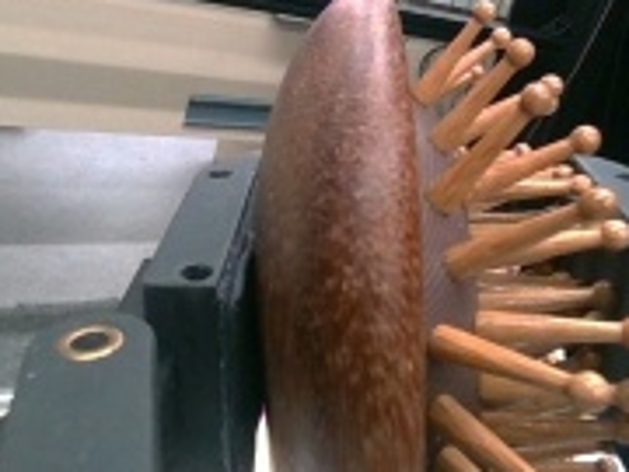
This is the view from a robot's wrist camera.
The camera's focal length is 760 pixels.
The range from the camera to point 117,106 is 136.2 cm.
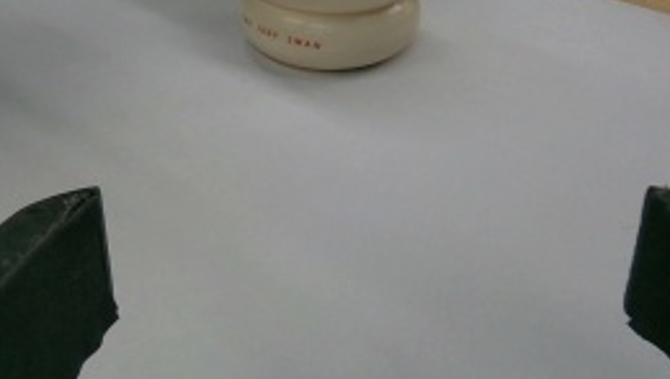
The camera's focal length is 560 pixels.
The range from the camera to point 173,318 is 18.3 cm.
